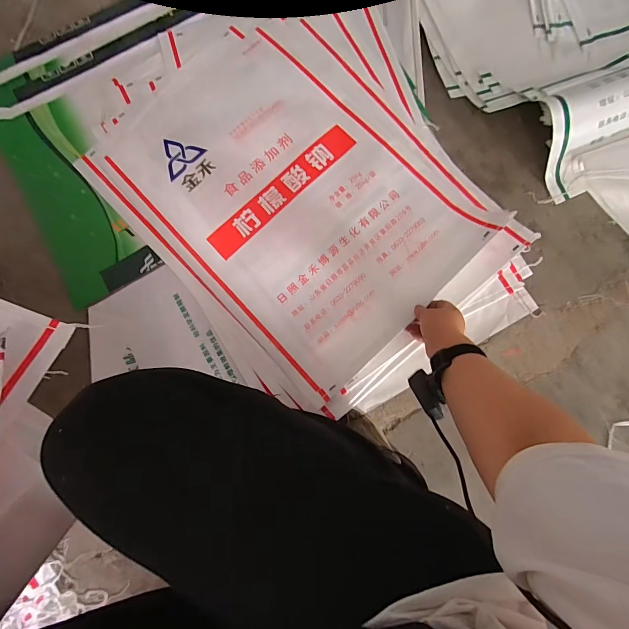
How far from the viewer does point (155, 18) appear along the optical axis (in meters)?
0.842

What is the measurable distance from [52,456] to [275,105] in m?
0.758

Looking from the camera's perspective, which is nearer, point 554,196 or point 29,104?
point 554,196

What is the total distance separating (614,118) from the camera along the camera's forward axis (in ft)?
2.228

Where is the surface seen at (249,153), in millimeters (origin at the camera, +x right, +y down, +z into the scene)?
(-138, -342, 769)

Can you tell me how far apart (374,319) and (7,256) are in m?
0.798

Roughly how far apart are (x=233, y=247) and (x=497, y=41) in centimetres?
70.8

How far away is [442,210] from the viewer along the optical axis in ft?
2.369

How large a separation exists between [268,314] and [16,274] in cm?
56.2

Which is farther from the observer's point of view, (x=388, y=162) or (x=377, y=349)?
(x=388, y=162)

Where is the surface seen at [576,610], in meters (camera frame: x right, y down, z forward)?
(0.134, 0.151, 0.184)

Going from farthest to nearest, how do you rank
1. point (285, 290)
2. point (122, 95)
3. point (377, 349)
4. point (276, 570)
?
1. point (122, 95)
2. point (285, 290)
3. point (377, 349)
4. point (276, 570)

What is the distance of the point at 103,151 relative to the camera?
798 mm

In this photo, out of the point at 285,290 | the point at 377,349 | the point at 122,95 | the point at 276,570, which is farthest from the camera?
the point at 122,95

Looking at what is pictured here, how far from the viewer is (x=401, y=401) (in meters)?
0.680

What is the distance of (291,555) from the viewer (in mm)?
401

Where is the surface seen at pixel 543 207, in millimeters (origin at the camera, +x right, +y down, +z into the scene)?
(471, -221, 744)

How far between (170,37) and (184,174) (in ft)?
1.154

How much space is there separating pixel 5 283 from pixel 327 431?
768mm

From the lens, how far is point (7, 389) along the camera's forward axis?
1.404 feet

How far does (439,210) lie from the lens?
0.723 meters

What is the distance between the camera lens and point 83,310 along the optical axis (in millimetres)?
768
